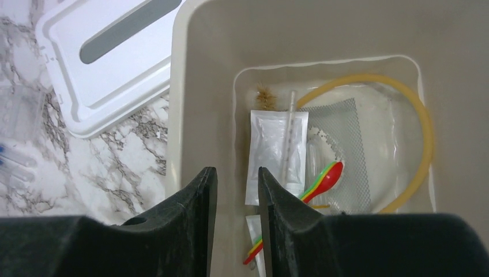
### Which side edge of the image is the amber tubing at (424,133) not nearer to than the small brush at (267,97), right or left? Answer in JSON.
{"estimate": "left"}

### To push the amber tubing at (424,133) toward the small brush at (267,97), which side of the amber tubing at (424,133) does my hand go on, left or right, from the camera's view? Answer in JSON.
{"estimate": "right"}

